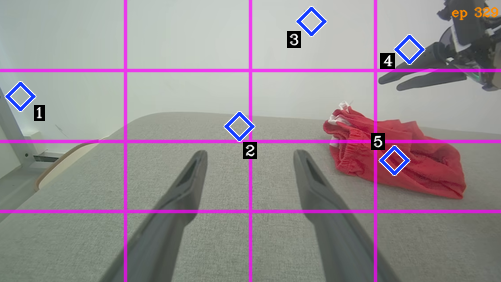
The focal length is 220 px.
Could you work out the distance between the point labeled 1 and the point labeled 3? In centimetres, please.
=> roughly 105.4 cm
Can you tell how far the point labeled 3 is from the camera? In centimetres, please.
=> roughly 60.6 cm
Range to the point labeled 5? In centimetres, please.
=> roughly 28.3 cm
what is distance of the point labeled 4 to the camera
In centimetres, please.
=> roughly 61.5 cm
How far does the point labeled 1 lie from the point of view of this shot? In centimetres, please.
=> roughly 75.5 cm
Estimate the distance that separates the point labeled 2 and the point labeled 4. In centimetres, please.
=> roughly 55.8 cm
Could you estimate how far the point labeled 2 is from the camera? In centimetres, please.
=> roughly 45.6 cm
